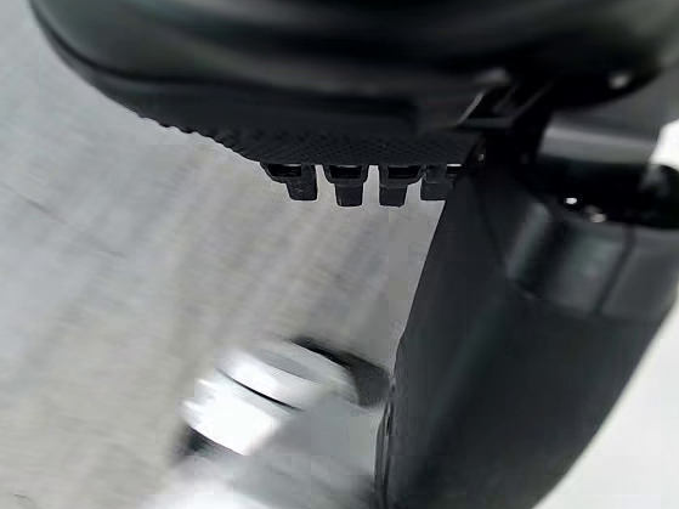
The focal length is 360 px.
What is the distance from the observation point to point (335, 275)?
0.63 m

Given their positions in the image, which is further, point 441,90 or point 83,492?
point 83,492

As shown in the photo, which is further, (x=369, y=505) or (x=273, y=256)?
(x=273, y=256)

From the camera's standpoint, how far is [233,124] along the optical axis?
65 millimetres

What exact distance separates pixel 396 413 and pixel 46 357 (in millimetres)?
703

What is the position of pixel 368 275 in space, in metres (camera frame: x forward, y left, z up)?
(0.637, -0.053, -0.036)

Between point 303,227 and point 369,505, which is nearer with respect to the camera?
point 369,505

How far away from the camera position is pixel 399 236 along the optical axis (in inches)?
25.68

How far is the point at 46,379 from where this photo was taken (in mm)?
589

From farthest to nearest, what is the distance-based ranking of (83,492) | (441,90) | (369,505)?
1. (83,492)
2. (369,505)
3. (441,90)

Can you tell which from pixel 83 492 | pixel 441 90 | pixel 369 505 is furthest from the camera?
pixel 83 492

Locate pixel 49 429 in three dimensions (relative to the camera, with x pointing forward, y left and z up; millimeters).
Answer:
(577, 436, -264)

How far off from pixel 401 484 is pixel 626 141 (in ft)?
0.24

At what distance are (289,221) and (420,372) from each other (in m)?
0.60

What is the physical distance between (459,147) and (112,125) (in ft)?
2.45

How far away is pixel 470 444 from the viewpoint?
2.32 inches

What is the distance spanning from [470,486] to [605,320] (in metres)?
0.04

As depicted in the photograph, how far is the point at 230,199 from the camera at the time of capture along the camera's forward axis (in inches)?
25.53

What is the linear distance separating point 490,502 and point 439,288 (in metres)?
0.04

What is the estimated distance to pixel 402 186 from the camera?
0.12m

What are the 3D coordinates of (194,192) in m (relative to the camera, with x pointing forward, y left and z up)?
(0.648, 0.246, 0.107)

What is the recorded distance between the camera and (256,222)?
64.4 cm

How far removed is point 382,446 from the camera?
9.3 cm
